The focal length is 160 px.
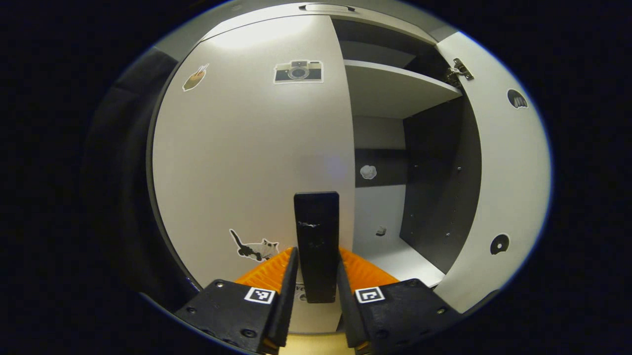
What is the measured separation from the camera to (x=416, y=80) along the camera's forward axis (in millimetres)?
164

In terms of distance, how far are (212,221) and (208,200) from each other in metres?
0.026

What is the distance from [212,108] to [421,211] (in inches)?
19.17

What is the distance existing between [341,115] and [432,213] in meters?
0.350

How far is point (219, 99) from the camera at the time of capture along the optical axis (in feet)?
0.396

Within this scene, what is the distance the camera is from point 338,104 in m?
0.127

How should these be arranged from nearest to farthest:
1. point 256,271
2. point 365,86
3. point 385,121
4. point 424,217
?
point 256,271 < point 365,86 < point 424,217 < point 385,121

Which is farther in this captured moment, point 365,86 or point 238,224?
point 365,86

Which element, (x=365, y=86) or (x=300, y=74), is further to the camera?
(x=365, y=86)

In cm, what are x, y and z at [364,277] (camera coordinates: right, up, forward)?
(3.3, -7.5, 8.4)

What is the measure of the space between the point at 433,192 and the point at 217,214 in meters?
0.415

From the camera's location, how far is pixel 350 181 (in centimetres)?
13.5

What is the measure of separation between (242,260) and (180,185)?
11.9 cm

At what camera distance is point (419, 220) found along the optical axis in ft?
1.169

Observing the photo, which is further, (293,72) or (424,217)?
(424,217)

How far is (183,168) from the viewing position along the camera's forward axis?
0.127 meters

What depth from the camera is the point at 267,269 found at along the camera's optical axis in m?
0.097

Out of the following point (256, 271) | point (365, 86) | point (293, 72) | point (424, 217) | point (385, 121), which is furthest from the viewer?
point (385, 121)

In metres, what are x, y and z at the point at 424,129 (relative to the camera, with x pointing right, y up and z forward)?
(0.270, 0.143, 0.307)

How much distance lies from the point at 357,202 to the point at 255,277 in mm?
388

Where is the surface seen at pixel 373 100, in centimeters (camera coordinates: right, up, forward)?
(12.1, 19.0, 28.1)

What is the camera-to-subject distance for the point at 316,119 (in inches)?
5.04

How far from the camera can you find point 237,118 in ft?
0.409
